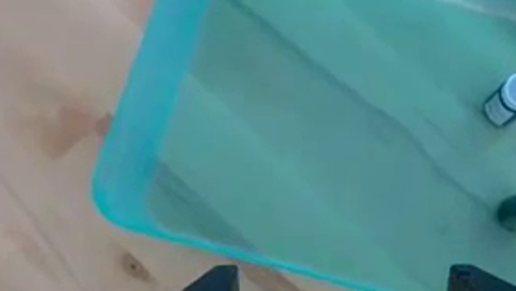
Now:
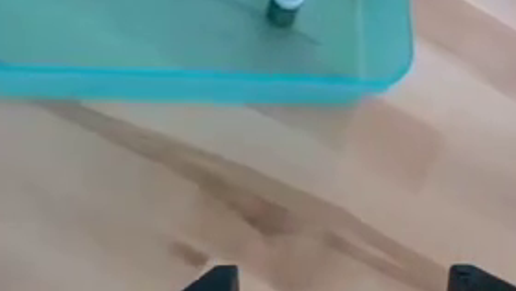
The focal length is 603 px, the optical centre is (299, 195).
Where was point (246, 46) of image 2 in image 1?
[464, 244]
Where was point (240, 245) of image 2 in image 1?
out of view
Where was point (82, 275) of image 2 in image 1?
out of view
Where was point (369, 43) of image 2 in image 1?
out of view
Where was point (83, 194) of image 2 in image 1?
out of view
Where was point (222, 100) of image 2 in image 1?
out of view
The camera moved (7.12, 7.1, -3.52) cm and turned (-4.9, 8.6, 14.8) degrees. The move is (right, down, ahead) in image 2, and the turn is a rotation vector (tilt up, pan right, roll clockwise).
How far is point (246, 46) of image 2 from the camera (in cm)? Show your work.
Same point in image 1: (464, 244)
Lens distortion: small
With the camera's turn undone = (464, 244) rotated by (4.9, -8.6, -14.8) degrees = (371, 161)
Parallax in x = 371 − 246 = 125 px
Pixels from centre = 371 − 299 = 72 px
Depth = (focal length × move right − pixels from centre × move ahead) / parallax = (603 × 7.12 − 72 × (-3.52)) / 125 = (4293.36 − (-253.44)) / 125 = 4546.8 / 125 = 36.4 cm
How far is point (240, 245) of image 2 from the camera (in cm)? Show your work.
Same point in image 1: out of view, so can't triangulate
Estimated depth ≈ 34.4 cm
